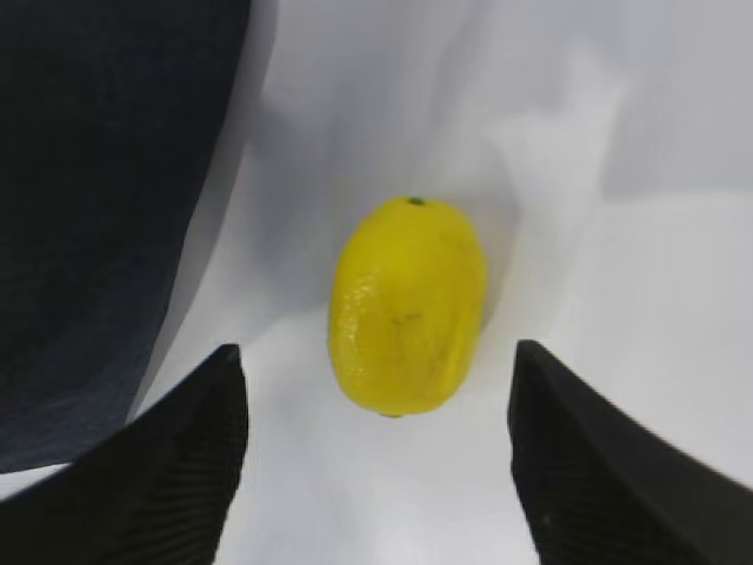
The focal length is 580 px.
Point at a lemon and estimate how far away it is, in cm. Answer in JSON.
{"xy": [406, 308], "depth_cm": 17.0}
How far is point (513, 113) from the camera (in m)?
0.195
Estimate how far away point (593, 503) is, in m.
0.079
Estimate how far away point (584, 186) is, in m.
0.186
